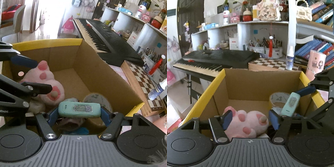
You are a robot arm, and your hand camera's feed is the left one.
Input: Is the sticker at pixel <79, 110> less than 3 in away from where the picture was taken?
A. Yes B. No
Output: B. No
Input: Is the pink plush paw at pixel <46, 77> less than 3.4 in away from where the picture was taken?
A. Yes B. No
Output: B. No
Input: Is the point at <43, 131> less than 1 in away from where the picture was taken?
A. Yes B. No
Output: B. No
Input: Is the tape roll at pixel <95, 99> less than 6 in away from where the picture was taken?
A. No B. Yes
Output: A. No
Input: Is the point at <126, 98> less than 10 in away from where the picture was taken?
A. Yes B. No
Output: A. Yes
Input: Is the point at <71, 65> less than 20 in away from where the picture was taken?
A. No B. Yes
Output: B. Yes
